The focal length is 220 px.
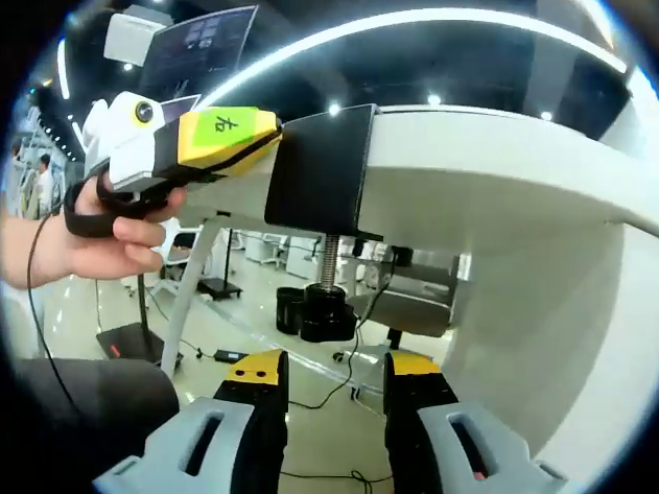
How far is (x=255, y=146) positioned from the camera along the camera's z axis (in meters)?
0.090

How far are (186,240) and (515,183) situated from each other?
1739 millimetres

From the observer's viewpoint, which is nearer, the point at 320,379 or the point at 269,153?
the point at 269,153

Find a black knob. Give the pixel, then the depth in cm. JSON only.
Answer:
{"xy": [327, 313], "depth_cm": 10.1}

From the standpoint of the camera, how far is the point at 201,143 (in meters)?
0.075

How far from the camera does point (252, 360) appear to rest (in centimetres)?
8.8

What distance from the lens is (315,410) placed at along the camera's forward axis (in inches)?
27.98

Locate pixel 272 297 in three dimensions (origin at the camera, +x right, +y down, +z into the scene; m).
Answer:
(-0.557, 0.483, 2.048)

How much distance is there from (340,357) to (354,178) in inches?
50.15

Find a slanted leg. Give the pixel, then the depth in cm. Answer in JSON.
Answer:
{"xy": [193, 277], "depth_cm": 63.3}

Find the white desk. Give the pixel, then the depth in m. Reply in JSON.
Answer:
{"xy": [496, 162], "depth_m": 0.050}

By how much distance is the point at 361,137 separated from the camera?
0.241ft

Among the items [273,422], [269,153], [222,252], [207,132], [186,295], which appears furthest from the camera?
[222,252]

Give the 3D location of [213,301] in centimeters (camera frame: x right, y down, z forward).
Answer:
(-98.4, 45.7, 164.5)

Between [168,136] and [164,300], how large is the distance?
173.1 cm

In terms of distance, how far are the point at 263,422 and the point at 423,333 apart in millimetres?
851

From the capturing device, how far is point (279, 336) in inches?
52.05

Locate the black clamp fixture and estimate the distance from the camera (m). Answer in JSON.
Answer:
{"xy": [319, 167], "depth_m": 0.083}

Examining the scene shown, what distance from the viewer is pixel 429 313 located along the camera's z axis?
0.915 metres

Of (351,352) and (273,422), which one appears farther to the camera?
(351,352)

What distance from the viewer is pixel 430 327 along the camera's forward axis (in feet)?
2.550
